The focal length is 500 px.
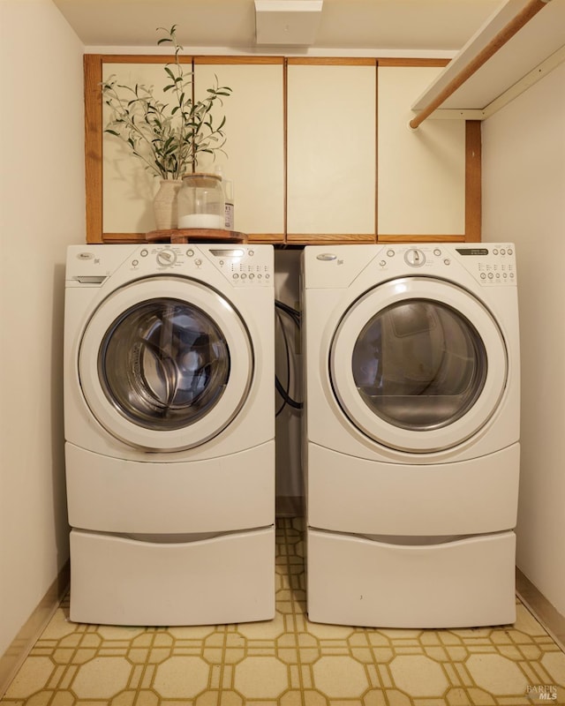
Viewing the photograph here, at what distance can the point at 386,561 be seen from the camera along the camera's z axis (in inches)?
59.8

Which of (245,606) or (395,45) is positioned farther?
(395,45)

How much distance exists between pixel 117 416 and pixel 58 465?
408 mm

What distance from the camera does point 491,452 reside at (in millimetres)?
1499

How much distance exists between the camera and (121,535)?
1.55 metres

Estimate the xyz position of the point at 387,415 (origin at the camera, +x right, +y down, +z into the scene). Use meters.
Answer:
(0.32, 0.19, 1.52)

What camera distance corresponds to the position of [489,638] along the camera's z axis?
1.49 metres

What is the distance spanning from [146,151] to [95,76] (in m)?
0.34

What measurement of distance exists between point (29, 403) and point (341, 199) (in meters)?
1.35

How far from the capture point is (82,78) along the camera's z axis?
1.93 m

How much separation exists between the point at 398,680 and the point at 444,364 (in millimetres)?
889

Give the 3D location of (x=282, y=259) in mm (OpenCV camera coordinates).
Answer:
(2, -423, 2240)

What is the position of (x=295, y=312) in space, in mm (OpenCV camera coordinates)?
(57, -177, 2197)

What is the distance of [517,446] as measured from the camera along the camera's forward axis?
1513 mm

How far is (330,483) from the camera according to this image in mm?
1522

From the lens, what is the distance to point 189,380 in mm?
1529

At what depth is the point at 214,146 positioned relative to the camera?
1977mm

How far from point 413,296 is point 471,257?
0.22m

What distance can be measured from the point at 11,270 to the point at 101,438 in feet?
1.77

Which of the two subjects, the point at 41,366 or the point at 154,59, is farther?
the point at 154,59

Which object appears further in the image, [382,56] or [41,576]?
[382,56]
